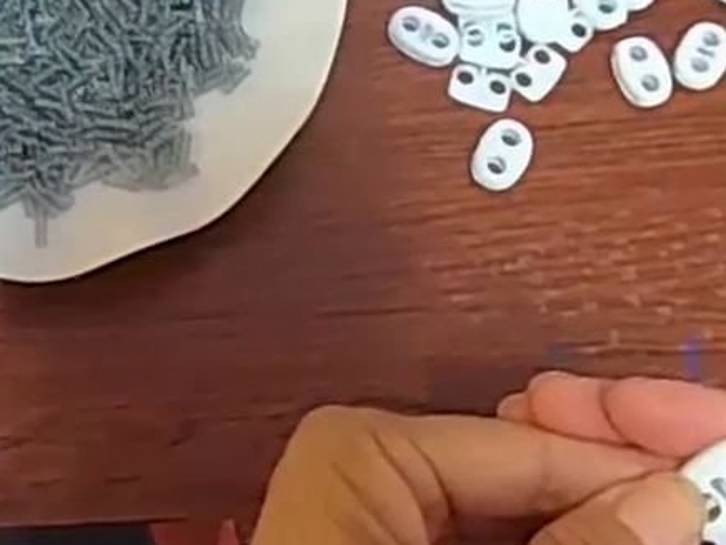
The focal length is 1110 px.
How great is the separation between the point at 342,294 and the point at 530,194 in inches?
2.62

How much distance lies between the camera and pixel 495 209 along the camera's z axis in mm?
342

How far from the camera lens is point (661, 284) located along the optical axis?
1.129 feet

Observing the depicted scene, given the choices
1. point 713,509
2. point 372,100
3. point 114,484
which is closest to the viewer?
point 713,509

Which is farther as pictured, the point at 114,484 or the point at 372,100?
the point at 372,100

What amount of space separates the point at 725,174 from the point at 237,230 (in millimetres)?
150

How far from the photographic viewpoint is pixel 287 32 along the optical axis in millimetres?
324

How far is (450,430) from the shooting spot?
233mm

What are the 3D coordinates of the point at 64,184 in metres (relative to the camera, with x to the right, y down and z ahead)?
(-0.084, -0.025, 0.301)

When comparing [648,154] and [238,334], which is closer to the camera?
[238,334]

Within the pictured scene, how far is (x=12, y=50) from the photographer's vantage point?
0.311 meters

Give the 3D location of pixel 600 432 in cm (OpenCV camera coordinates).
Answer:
(4.7, 3.2, 23.7)

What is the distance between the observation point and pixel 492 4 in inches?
13.88

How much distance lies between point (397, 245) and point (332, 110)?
4.5cm

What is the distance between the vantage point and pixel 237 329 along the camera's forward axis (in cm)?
31.3

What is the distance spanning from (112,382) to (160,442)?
2.1cm

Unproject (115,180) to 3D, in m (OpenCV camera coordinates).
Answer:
(-0.069, -0.026, 0.304)

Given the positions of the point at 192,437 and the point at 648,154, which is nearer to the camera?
the point at 192,437

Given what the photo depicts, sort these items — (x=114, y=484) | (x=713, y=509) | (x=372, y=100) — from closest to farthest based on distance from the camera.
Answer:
(x=713, y=509)
(x=114, y=484)
(x=372, y=100)

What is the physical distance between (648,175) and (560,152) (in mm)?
27

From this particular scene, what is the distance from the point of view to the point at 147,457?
0.304m

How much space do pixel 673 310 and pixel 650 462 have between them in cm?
11.3

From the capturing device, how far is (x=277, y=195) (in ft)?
1.068
